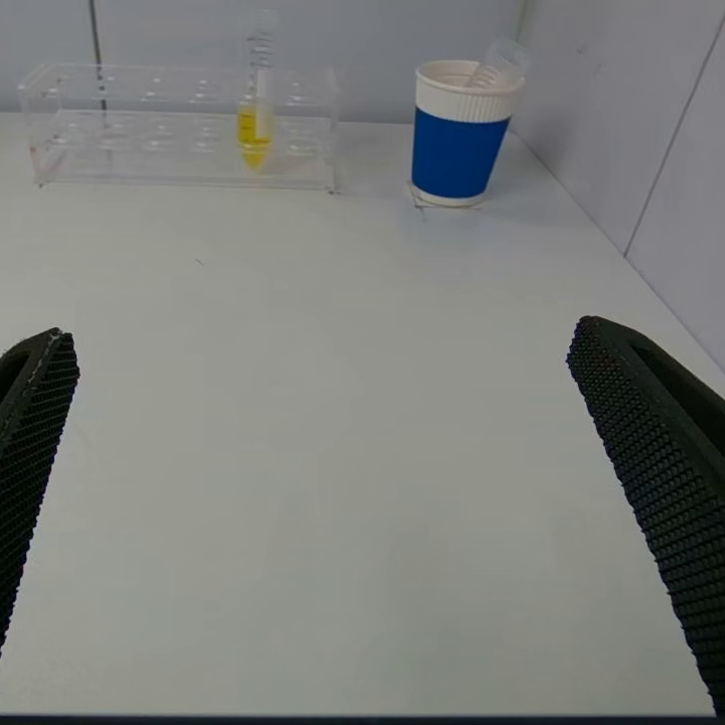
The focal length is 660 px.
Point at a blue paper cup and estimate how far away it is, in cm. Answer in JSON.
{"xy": [462, 114], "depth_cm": 45.4}
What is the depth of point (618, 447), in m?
0.109
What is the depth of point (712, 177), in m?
0.369
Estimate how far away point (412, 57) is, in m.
0.642
